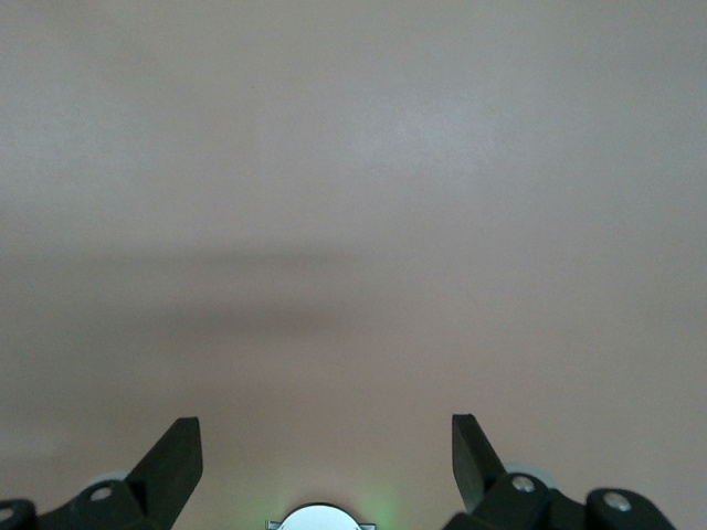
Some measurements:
Q1. Can you tell how far the spot at pixel (435, 102) is from the camera?
A1. The camera is 0.587 m from the spot at pixel (435, 102).

Q2. How far into the scene is the spot at pixel (528, 92), counting from the camera?
A2. 0.582 m from the camera.

Q3. Is distance camera to the spot at pixel (179, 287) smaller than 1.2 m? True or false?
A3. true

